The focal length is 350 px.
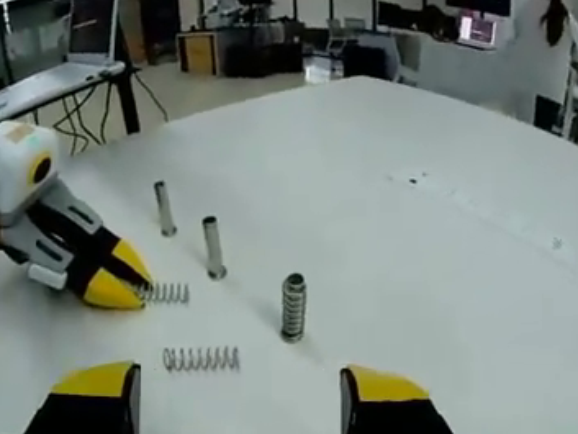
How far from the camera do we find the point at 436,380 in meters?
0.21

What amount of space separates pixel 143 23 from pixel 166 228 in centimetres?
615.1

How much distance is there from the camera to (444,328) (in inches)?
9.71

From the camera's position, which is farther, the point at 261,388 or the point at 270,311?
the point at 270,311

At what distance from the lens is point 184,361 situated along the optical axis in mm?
220

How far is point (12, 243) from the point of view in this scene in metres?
0.20

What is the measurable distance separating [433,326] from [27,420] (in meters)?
0.31

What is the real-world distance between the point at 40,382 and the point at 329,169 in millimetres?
422

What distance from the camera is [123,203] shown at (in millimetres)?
400

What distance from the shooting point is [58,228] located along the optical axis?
0.824ft

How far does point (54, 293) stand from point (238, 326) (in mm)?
179

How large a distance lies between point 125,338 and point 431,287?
258 millimetres

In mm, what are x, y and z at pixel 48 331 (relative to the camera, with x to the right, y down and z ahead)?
(-196, 97, 226)

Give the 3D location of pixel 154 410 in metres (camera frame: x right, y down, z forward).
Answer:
(-0.082, 0.125, 0.185)

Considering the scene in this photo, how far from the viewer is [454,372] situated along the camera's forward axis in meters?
0.21

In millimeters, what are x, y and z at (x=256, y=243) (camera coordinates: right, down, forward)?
(-32, 26, 338)

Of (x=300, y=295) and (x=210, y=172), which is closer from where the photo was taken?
(x=300, y=295)

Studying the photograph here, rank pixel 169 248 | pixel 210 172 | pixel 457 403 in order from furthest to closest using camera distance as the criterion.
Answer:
pixel 210 172, pixel 169 248, pixel 457 403

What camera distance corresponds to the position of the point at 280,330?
0.25 meters

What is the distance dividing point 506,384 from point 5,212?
0.39m

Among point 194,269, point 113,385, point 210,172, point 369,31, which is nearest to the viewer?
point 113,385

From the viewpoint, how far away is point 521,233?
1.156 feet

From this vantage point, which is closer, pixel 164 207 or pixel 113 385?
pixel 113 385
